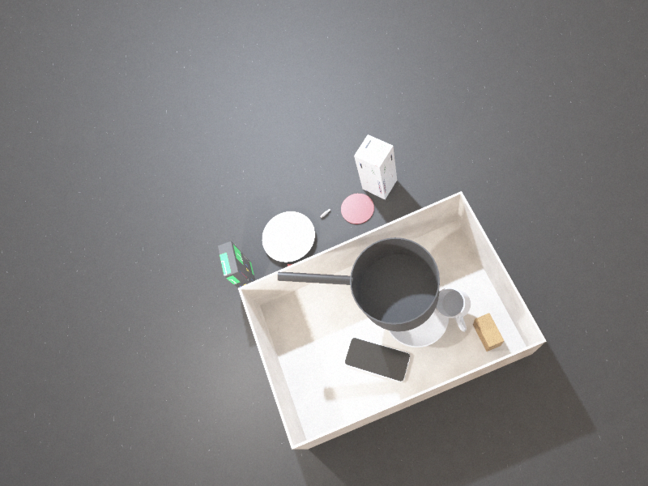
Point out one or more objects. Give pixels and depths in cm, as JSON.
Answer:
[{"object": "coaster", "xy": [357, 208], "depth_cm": 153.1}, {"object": "phone", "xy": [377, 359], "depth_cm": 136.4}, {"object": "pot", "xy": [388, 283], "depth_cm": 131.1}, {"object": "box", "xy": [488, 332], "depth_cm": 128.3}]

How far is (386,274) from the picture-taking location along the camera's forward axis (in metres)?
1.318

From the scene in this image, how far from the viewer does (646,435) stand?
3.963 ft

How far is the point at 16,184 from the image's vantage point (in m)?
1.793

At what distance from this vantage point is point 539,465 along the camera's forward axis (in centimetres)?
122.5

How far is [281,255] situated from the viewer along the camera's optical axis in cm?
151.4

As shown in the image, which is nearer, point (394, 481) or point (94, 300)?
point (394, 481)

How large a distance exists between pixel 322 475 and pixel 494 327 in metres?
0.549

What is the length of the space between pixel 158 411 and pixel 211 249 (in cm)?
46.5

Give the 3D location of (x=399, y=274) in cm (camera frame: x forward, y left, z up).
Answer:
(131.2, -18.5, -7.6)

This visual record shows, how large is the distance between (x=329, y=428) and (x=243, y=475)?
0.245 m

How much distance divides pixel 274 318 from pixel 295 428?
0.311 meters

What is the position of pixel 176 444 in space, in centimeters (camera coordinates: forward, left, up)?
(139.1, 38.4, -52.3)

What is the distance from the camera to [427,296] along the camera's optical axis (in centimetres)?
128.0

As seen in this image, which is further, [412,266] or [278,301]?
[278,301]

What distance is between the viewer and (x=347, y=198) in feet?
5.077

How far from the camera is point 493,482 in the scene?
123.0 cm

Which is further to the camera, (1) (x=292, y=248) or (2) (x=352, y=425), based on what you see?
(1) (x=292, y=248)
